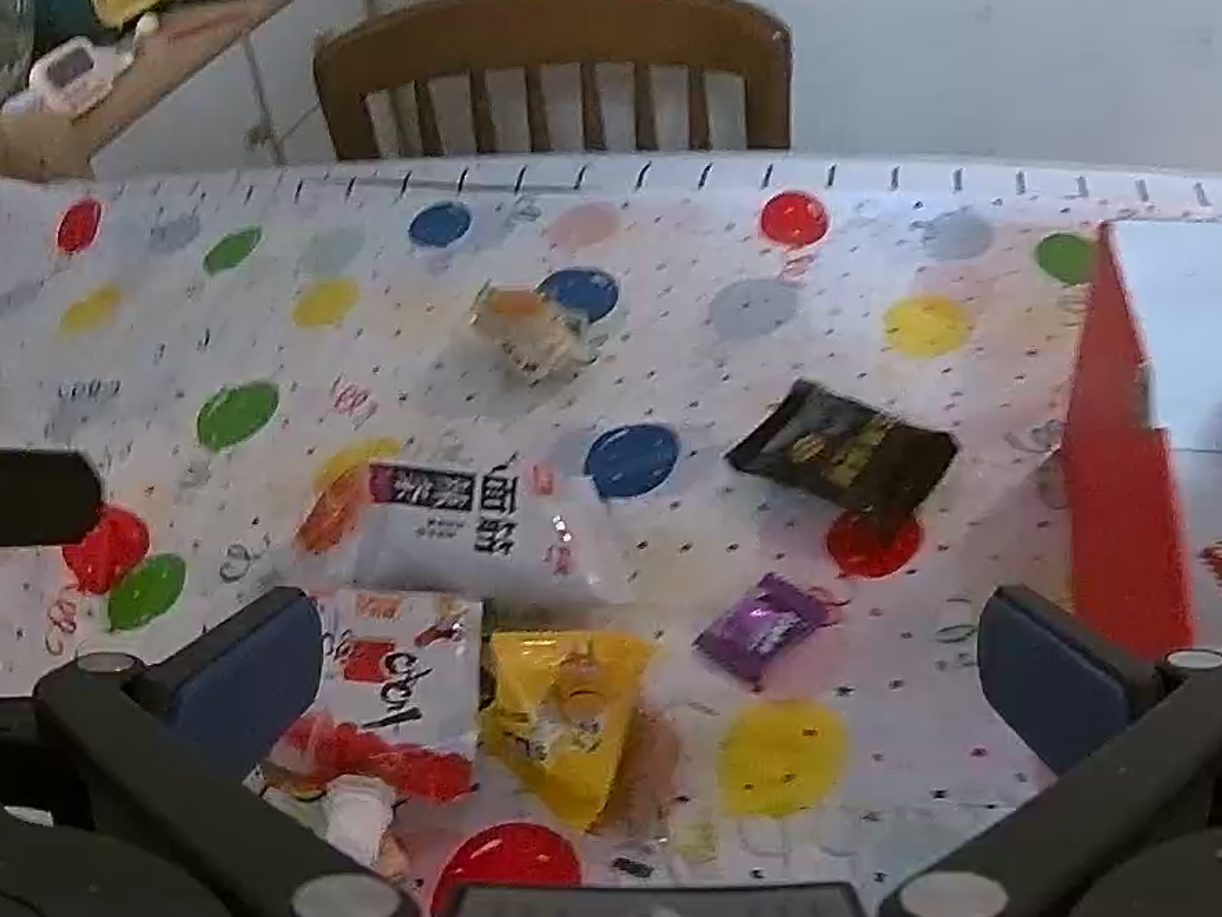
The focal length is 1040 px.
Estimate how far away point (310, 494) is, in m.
0.429
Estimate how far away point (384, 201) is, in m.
0.645
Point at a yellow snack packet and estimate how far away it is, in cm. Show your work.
Position in the image: (563, 722)
Edge pixels: (485, 707), (635, 740)
Size in the image = √((635 - 485)² + (740 - 707)²) = 154 px
Actual size ≈ 4.8 cm
Depth = focal length · actual size / size in the image = 1040 · 4.8 / 154 = 32.4 cm
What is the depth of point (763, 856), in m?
0.279
